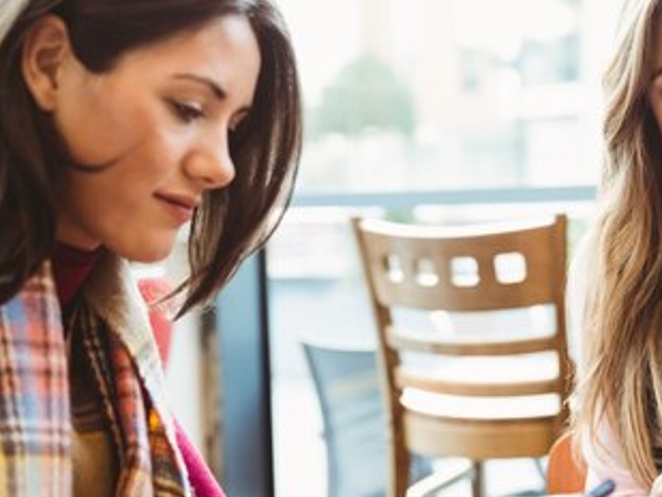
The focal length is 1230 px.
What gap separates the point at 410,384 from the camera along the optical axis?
9.49ft

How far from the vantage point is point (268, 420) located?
133 inches

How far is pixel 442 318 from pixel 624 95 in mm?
2043

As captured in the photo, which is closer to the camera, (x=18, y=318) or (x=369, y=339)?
(x=18, y=318)

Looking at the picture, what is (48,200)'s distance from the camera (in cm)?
101

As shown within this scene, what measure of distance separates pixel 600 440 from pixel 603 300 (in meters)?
0.19

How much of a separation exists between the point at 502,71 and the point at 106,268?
3029mm

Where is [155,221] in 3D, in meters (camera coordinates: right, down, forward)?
(-0.15, -0.02, 1.09)

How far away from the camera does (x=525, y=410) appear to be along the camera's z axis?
278cm

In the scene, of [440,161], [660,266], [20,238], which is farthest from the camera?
[440,161]

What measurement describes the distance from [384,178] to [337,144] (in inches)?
7.8

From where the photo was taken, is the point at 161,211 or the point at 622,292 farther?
the point at 622,292

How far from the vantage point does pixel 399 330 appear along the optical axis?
2.89 metres

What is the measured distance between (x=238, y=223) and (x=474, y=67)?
294 centimetres

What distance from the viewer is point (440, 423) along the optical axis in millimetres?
2805

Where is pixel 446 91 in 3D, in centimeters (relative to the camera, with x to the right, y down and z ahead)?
(40, -54, 422)

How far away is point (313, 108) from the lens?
411cm

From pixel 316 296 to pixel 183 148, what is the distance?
3.17 metres

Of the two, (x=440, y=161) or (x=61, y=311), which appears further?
(x=440, y=161)

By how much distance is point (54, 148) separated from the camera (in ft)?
3.46

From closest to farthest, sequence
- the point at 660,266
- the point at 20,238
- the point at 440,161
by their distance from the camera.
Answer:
the point at 20,238, the point at 660,266, the point at 440,161

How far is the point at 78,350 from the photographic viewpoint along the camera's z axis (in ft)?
3.89

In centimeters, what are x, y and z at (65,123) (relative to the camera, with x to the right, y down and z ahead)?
(-22, -10, 105)
